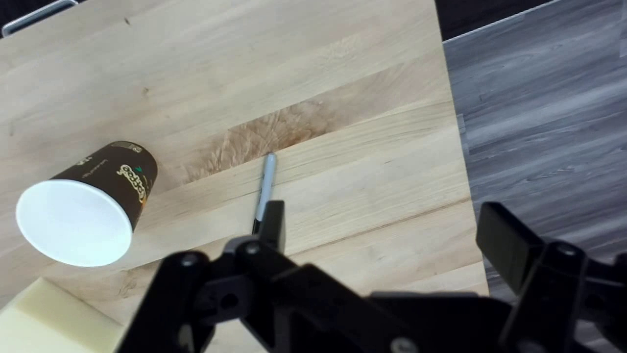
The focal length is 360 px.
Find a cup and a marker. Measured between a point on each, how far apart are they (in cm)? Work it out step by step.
Cup: pixel (79, 209), depth ≈ 29.2 cm
Marker: pixel (271, 160), depth ≈ 39.3 cm
Difference across the image ≈ 15.0 cm
Depth difference = 39.3 − 29.2 = 10.1 cm
Distance = √(difference across the image² + depth difference²) = √(15.0² + 10.1²) = 18.1 cm
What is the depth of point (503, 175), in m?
1.473
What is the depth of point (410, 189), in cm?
42.8
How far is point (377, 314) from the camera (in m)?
0.078
